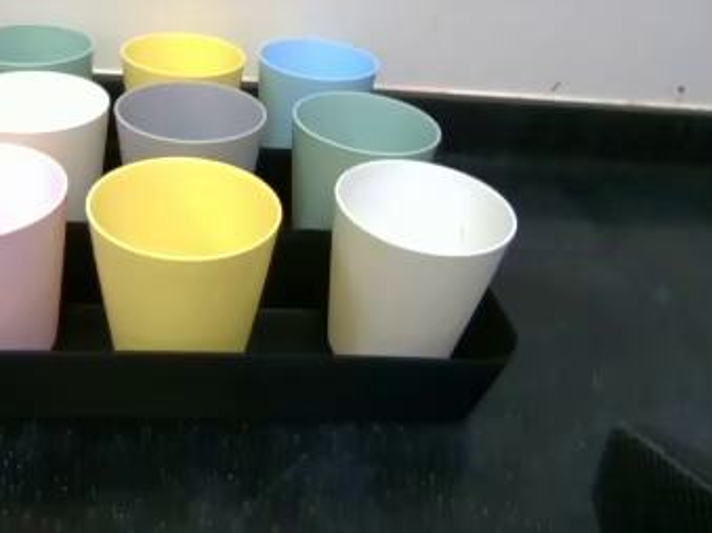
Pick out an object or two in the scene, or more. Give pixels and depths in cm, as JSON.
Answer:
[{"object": "black tray", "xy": [190, 385], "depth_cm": 26.1}]

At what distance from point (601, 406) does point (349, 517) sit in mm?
140

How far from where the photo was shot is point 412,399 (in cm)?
28.7

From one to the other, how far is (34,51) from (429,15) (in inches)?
10.24

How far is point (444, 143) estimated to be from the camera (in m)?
0.52

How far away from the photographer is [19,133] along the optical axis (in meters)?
0.28

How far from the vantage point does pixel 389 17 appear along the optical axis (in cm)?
46.5

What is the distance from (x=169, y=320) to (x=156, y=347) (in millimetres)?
19

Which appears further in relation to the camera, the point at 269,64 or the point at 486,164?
the point at 486,164

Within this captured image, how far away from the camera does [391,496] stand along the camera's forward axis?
0.27 m

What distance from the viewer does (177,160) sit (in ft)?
0.91

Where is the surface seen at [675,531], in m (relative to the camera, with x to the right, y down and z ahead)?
(0.037, 0.031, 0.089)

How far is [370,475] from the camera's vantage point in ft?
0.90

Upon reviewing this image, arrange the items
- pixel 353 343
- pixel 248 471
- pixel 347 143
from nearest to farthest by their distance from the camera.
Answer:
pixel 248 471 < pixel 353 343 < pixel 347 143

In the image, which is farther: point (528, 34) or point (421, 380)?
point (528, 34)

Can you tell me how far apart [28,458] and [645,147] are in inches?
19.40

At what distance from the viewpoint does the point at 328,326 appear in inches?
12.21

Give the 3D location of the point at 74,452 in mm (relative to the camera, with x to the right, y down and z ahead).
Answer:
(-109, 73, 253)
